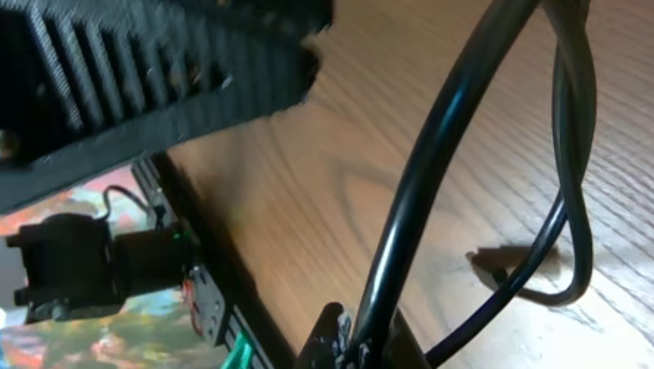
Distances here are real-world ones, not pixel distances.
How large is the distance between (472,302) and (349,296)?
10.3 centimetres

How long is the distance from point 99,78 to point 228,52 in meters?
0.03

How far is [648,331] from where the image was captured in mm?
182

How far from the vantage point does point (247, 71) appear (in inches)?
3.53

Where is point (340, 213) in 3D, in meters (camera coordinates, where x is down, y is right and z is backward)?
(0.020, 0.010, -0.329)

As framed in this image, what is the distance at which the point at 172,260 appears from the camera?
1.545 feet

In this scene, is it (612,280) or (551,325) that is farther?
(551,325)

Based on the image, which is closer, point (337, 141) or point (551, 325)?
point (551, 325)

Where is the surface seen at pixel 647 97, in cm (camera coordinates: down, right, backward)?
(-3.3, 12.2, -17.4)

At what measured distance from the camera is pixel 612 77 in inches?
7.23

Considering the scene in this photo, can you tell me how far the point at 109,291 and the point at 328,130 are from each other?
0.826 feet

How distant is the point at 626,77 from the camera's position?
0.588 ft

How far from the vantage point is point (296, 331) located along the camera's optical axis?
38.8cm

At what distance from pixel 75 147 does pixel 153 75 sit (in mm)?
25

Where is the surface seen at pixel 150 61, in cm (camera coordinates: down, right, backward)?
(-2.3, -3.3, -9.1)

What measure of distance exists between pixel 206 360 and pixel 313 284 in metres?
1.39

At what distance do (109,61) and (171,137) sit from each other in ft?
0.06

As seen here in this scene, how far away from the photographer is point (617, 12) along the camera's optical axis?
0.588ft

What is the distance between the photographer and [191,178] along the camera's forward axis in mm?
531

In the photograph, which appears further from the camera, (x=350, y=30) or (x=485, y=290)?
(x=350, y=30)

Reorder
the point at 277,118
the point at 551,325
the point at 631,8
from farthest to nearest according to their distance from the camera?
the point at 277,118 → the point at 551,325 → the point at 631,8

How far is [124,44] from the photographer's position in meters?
0.09

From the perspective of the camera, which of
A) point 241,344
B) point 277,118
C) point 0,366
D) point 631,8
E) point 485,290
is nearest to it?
point 631,8
